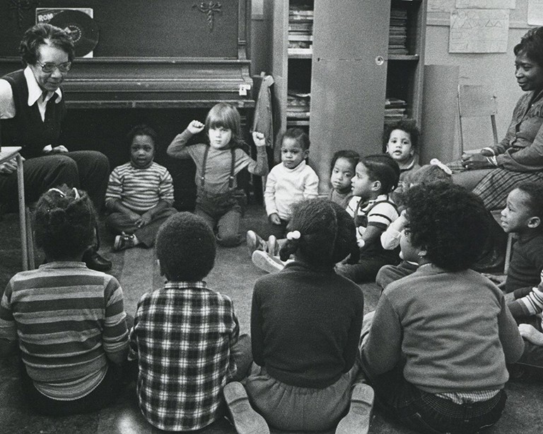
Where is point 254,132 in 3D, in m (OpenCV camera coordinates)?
(-0.10, -0.48, 4.02)

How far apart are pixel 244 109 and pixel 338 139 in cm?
69

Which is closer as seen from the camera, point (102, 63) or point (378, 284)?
point (378, 284)

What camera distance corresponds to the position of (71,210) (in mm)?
2008

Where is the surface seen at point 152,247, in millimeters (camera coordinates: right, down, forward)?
(-634, 162, 3744)

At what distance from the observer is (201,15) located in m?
4.33

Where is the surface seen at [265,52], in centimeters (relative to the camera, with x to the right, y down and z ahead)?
(-4, -113, 483)

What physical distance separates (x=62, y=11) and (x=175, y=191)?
4.21ft

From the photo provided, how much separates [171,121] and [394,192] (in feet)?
5.40

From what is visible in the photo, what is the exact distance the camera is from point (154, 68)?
4195 mm

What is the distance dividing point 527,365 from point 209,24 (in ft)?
9.53

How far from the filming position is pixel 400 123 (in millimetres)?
3916

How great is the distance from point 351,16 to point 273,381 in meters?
2.65

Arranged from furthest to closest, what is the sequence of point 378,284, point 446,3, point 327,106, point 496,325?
point 446,3 > point 327,106 > point 378,284 > point 496,325

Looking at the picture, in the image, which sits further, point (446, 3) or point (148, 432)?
point (446, 3)

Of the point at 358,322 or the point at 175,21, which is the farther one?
the point at 175,21

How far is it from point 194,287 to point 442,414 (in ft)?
2.46

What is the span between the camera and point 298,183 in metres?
3.91

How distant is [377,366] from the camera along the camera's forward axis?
1976 mm

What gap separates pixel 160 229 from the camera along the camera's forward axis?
1949mm

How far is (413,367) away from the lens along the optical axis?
1.91 meters

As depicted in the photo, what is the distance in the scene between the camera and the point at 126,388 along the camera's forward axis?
220cm

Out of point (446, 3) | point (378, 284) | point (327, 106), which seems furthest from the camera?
point (446, 3)
